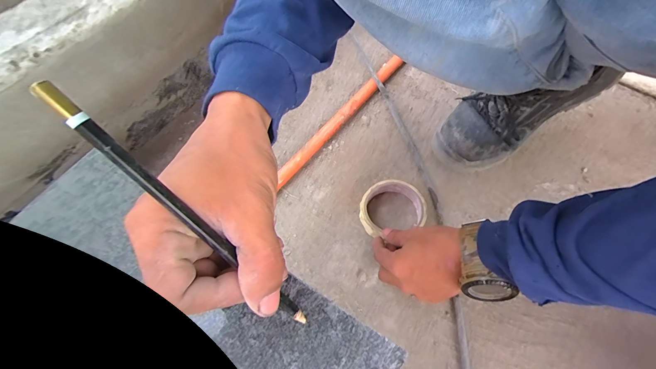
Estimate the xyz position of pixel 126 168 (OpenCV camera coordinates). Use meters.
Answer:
(-0.083, -0.006, 0.127)

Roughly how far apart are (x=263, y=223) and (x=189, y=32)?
417mm

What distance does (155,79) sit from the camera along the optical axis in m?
0.448

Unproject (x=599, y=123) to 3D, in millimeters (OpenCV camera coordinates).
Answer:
(457, -103, 517)

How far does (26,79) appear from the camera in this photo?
0.312 metres

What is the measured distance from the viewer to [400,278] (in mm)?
332

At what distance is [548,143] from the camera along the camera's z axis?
50.1cm

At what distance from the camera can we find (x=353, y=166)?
48.9cm

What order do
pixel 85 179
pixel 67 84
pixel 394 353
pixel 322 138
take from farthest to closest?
pixel 322 138 > pixel 67 84 > pixel 85 179 > pixel 394 353

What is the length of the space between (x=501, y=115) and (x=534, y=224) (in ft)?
0.760

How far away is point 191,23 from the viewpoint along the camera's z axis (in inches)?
17.41

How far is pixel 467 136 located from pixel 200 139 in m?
0.384

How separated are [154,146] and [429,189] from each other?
43.7cm

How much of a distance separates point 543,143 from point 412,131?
21.2 centimetres

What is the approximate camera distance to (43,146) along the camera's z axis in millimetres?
357

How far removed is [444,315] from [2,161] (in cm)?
53.9

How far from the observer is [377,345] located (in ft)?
0.602

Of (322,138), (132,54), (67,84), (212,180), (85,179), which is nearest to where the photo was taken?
(212,180)

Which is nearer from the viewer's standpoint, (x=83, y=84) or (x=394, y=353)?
(x=394, y=353)

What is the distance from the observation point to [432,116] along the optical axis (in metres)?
0.532

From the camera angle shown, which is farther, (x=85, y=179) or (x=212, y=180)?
(x=85, y=179)

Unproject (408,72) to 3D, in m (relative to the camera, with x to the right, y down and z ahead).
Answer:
(0.151, -0.210, 0.573)

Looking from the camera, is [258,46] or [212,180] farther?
[258,46]
